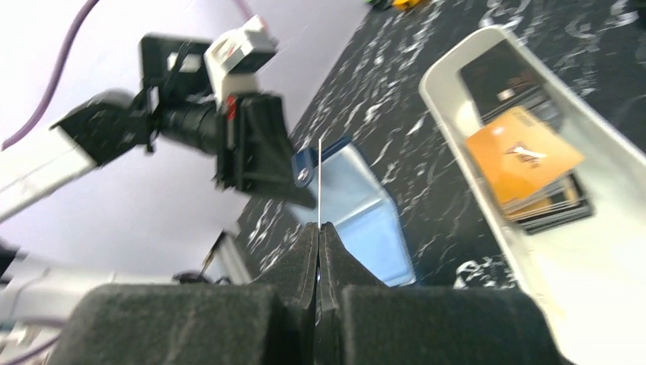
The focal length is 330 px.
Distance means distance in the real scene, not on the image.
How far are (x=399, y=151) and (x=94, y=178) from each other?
0.60 metres

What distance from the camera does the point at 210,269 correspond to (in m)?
0.80

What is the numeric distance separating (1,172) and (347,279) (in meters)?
0.40

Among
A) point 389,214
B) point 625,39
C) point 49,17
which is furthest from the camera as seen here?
point 49,17

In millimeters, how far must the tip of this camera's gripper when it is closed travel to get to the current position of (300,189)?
182

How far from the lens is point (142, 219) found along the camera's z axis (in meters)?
0.73

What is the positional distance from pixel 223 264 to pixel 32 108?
0.47 metres

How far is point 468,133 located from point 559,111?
105 mm

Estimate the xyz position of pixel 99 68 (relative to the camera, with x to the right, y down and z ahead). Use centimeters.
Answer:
(-41.9, -21.9, 61.0)

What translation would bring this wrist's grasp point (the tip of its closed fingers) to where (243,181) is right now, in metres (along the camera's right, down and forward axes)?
(-0.074, -0.022, 0.187)

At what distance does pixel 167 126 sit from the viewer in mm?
361

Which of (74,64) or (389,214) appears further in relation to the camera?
(74,64)

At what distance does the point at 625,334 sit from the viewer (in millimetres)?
230

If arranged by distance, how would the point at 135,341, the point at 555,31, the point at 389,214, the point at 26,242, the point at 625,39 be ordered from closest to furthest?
the point at 135,341, the point at 389,214, the point at 625,39, the point at 555,31, the point at 26,242

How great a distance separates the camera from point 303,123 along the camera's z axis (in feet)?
2.60

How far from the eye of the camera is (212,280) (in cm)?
76.5

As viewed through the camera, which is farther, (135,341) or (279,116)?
(279,116)

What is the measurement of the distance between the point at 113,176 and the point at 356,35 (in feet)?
2.07

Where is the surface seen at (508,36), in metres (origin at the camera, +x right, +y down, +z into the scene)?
(0.189, -0.152, 0.333)

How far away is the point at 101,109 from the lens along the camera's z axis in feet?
1.07

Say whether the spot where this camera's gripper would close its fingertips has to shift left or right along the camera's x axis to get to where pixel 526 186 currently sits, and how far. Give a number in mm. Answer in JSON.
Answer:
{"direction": "right", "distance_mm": 172}

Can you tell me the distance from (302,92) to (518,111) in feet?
1.90

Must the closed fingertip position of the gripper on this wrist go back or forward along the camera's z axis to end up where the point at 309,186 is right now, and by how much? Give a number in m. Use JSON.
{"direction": "forward", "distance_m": 0.178}

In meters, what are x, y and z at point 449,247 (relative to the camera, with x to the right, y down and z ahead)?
(0.138, 0.068, 0.360)

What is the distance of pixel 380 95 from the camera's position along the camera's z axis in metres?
0.60

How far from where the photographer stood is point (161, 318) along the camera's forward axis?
0.03 m
